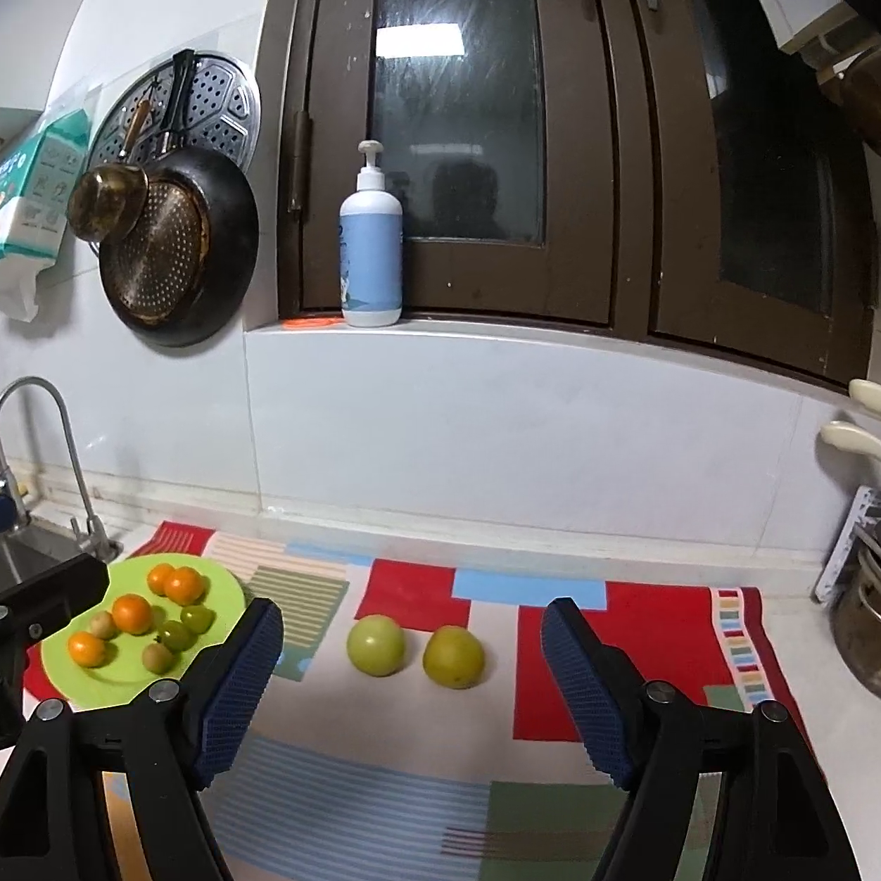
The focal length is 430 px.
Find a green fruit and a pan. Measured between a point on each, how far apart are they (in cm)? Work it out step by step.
Green fruit: at (376, 644), depth ≈ 31.7 cm
Pan: at (178, 246), depth ≈ 32.7 cm
Offset in the image plane ≈ 40.3 cm
Depth offset = 32.7 - 31.7 = 1.0 cm
Total distance = √(offset in the image plane² + depth offset²) = √(40.3² + 1.0²) = 40.3 cm
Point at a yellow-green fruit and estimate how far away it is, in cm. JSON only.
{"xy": [452, 656], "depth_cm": 29.9}
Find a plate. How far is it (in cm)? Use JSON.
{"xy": [123, 668], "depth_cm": 29.5}
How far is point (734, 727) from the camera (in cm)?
5.9
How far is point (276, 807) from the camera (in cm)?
21.3
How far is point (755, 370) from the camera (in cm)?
34.7
